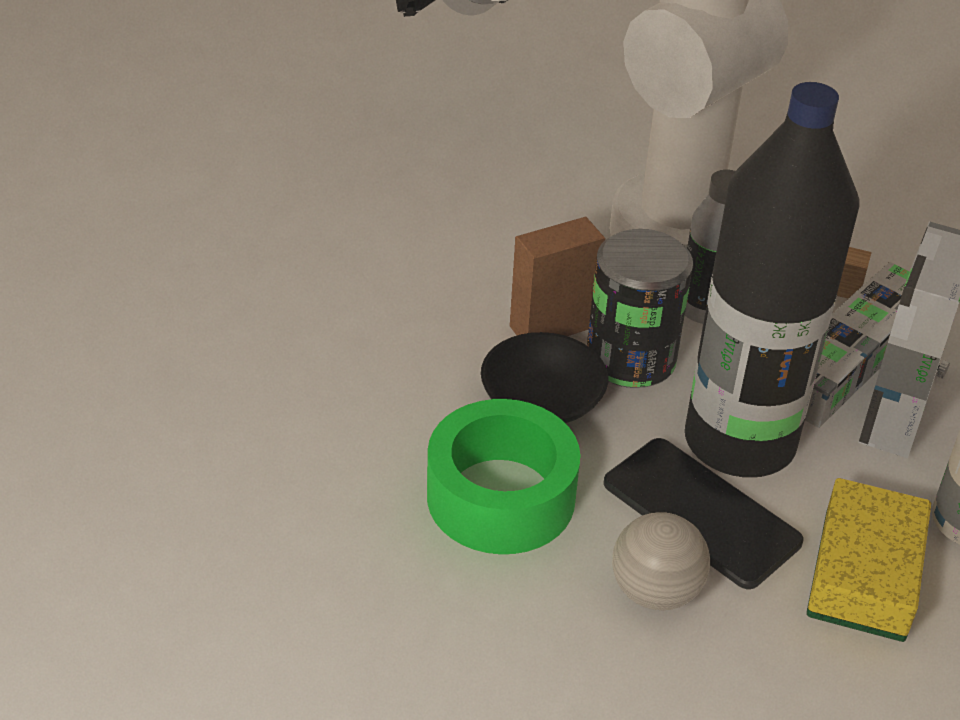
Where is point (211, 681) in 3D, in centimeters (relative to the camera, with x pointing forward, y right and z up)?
(98.6, -17.6, -21.1)

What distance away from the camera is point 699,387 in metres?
1.117

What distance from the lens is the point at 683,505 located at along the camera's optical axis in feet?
3.620

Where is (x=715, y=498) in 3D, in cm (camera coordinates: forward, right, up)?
(111.0, 17.4, -10.2)

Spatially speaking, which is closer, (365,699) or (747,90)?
(365,699)

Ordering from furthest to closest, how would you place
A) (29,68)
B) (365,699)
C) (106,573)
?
(29,68) → (106,573) → (365,699)

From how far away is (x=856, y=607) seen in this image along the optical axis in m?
1.019

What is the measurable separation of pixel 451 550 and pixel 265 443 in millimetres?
176

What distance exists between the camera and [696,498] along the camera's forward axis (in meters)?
1.109

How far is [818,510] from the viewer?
3.660ft

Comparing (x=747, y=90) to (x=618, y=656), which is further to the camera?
(x=747, y=90)

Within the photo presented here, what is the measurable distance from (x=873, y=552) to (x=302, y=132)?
703 mm

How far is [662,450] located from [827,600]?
0.182 metres

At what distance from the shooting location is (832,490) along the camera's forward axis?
1096 millimetres

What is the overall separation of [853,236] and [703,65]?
0.283 m

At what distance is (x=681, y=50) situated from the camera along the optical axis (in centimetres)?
117.5

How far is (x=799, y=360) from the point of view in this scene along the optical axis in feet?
3.481
